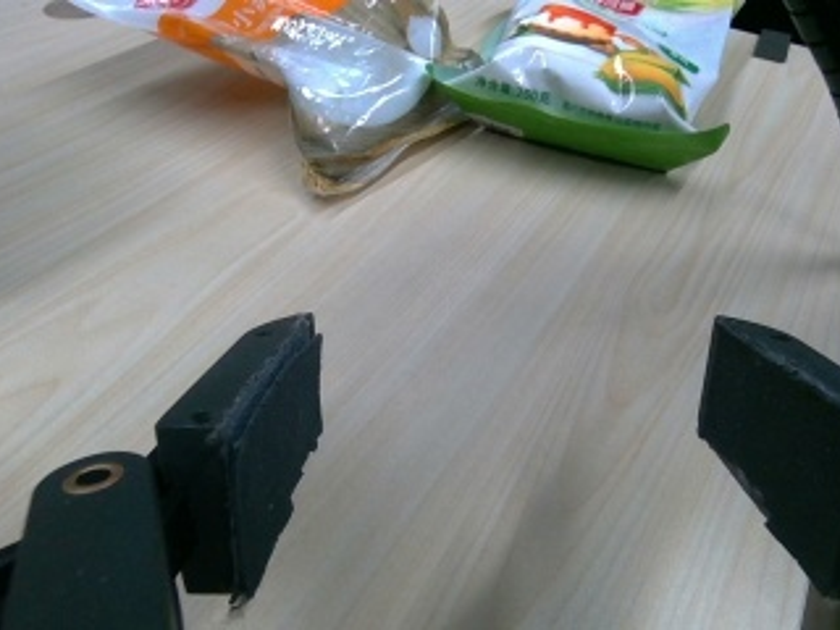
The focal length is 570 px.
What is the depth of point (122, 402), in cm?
19.1
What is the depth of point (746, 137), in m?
0.314
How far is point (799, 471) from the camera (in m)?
0.078
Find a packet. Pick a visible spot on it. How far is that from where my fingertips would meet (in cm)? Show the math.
Where the fingertips would meet: at (510, 353), depth ≈ 11.4 cm
Packet: at (591, 85), depth ≈ 25.9 cm
Forward = object depth − fingertip depth = 25.9 − 11.4 = 14.5 cm
Right of the fingertips ≈ 5.0 cm
Down from the fingertips ≈ -11.2 cm
Distance = √(forward² + right² + down²) = √(14.5² + 5.0² + (-11.2)²) = 19.0 cm
